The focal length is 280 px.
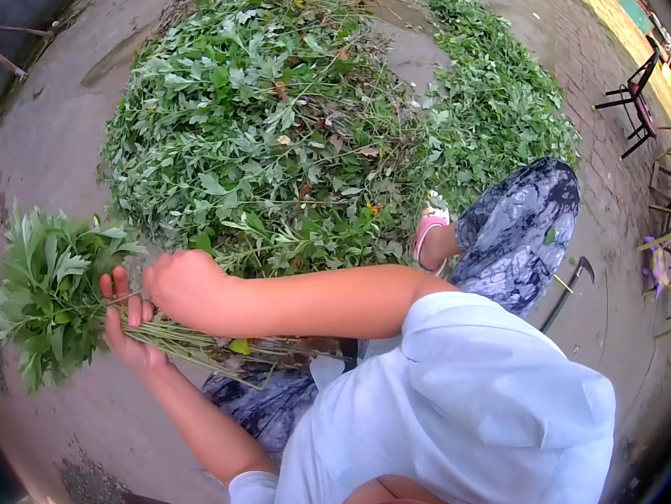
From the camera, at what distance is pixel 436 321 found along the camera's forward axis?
234mm

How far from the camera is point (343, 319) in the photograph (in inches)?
9.81

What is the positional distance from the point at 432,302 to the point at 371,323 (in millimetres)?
62

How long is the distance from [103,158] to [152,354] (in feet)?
3.06

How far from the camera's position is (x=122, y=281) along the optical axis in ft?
0.77

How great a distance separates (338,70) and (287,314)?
0.48m

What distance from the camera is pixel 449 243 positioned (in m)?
0.63

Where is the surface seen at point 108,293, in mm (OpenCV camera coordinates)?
(-245, 49, 221)

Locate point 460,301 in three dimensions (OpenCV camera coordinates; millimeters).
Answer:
(120, 47, 240)

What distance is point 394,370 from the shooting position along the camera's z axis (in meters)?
0.22

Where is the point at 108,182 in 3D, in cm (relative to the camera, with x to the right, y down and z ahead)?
(-85.3, -25.6, 75.2)

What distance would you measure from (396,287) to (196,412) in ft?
0.95

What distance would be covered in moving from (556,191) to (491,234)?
138 millimetres

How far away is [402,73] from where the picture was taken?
0.77 m

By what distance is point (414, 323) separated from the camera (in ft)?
0.81

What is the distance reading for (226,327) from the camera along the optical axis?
0.23m

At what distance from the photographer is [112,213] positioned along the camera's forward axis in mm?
731
